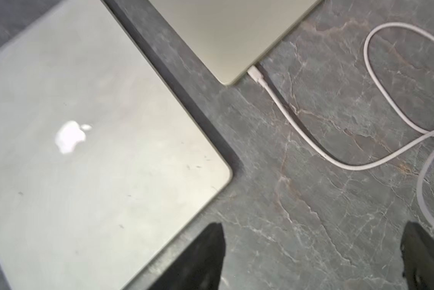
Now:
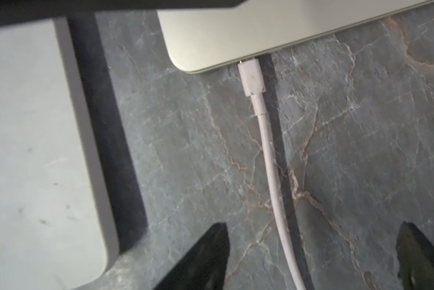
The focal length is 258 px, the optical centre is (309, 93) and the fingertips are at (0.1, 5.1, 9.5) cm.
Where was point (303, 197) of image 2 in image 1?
[301, 112]
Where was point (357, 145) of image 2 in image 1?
[314, 78]
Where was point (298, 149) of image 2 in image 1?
[288, 94]
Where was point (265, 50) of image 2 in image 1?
[256, 59]
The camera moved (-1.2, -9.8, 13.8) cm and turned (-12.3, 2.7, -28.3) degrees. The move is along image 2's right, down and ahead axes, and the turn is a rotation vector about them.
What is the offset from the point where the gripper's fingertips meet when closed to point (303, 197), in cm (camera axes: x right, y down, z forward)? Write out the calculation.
Match in image 1: (301, 112)
Lens distortion: small
Corrected for the turn = (301, 112) rotated by (12.3, -2.7, 28.3) degrees = (295, 49)
Shift in y = 49 - 197 = -148 px
Pixels from centre = 49 - 93 = -44 px
Depth = (focal length * move down - pixels from centre * move ahead) / shift = (258 * (-9.8) - (-44) * 13.8) / (-148) = (-2528.4 - (-607.2)) / (-148) = -1921.2 / (-148) = 13.0 cm
Right of the camera: about -0.3 cm
Down from the camera: about 4.8 cm
Offset = (right, down, depth) - fingertips = (-0.3, 4.8, 13.0) - (0.1, 5.1, 9.5) = (-0.4, -0.3, 3.5) cm
Is that point where the fingertips would close? no
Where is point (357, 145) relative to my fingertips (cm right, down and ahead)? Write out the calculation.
Match in image 1: (314, 78)
Lens distortion: small
Corrected for the turn = (314, 78) rotated by (12.3, -2.7, 28.3) degrees = (323, 25)
Shift in y = 25 - 145 = -120 px
Pixels from centre = 25 - 93 = -68 px
Depth = (focal length * move down - pixels from centre * move ahead) / shift = (258 * (-9.8) - (-68) * 13.8) / (-120) = (-2528.4 - (-938.4)) / (-120) = -1590 / (-120) = 13.2 cm
Right of the camera: about 2.5 cm
Down from the camera: about 2.4 cm
Offset = (right, down, depth) - fingertips = (2.5, 2.4, 13.2) - (0.1, 5.1, 9.5) = (2.4, -2.7, 3.7) cm
Is that point where the fingertips would close? no
